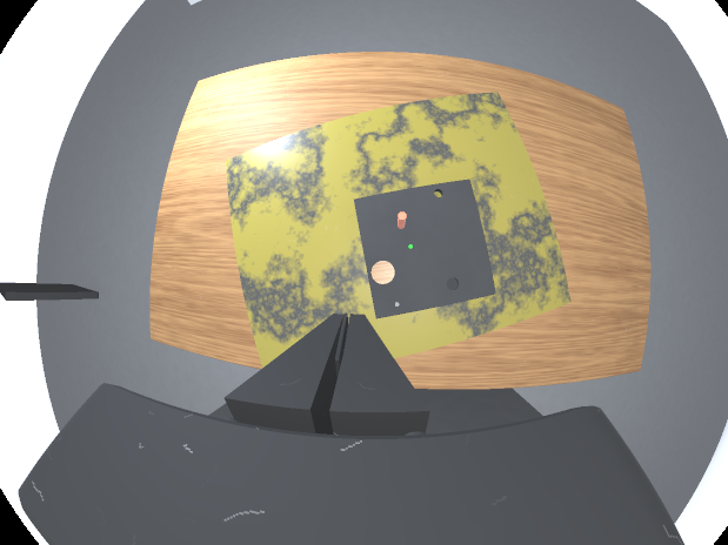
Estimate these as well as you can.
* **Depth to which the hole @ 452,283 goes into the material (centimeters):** 0.8 cm
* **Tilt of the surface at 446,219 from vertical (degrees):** 90°
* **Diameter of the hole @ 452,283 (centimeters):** 1.9 cm
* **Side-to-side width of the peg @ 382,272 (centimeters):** 3.1 cm
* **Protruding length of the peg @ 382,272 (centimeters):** 3.7 cm
